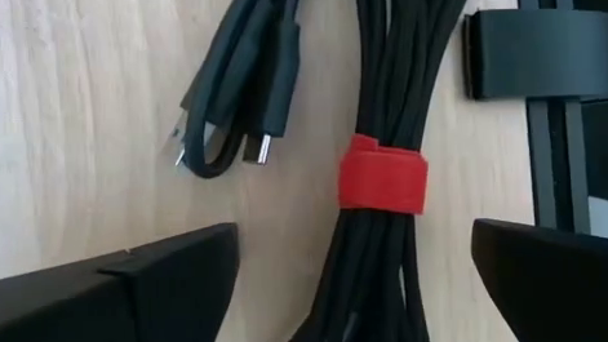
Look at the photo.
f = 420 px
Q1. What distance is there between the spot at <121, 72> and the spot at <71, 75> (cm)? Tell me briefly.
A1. The spot at <121, 72> and the spot at <71, 75> sit about 1 centimeter from each other.

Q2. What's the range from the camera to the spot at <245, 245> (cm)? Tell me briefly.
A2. From where the picture was taken, the spot at <245, 245> is about 10 centimeters away.

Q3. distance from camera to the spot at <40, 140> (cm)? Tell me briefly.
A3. The estimated depth of the spot at <40, 140> from the camera is 9 centimeters.

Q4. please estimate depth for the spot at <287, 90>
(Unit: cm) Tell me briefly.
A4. The range from the camera to the spot at <287, 90> is 9 centimeters.

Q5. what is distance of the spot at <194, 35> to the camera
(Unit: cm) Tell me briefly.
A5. In this image, the depth of the spot at <194, 35> is roughly 9 centimeters.

